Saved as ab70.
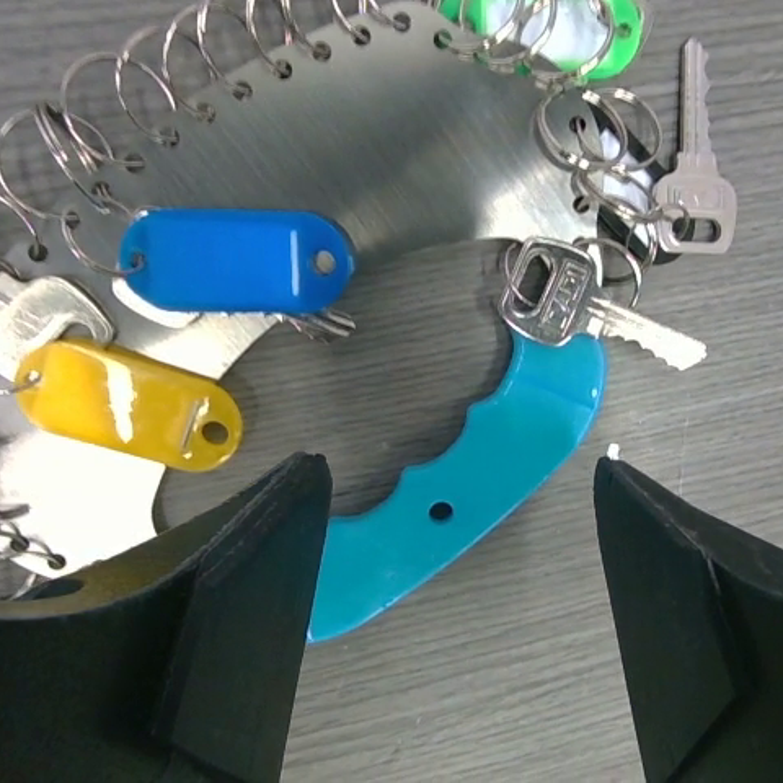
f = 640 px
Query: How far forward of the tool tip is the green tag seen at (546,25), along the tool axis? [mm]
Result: Approximately 84 mm
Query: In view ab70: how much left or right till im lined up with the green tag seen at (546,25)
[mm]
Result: Right 22 mm
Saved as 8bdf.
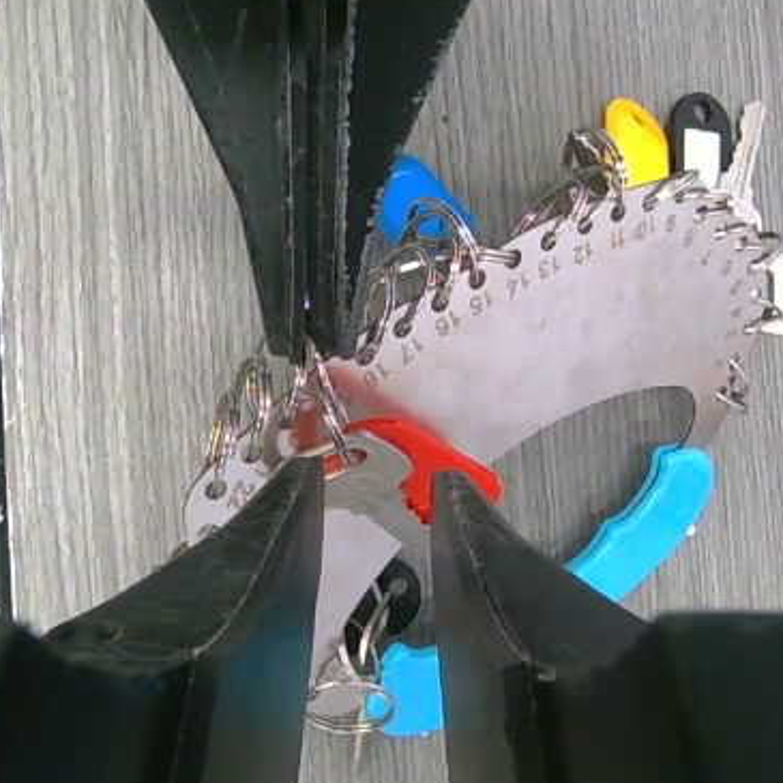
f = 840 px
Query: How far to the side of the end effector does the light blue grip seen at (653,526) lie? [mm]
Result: Right 77 mm
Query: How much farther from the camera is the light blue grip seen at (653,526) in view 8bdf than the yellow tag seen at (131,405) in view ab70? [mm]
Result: 94 mm
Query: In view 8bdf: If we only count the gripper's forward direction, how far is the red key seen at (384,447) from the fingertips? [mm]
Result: Approximately 12 mm
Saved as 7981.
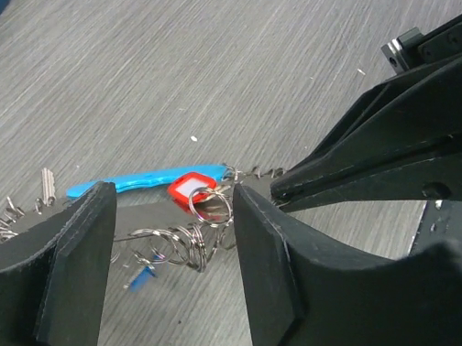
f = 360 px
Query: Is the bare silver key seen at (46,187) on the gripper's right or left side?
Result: Left
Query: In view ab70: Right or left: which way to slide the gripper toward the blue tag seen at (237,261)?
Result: Left
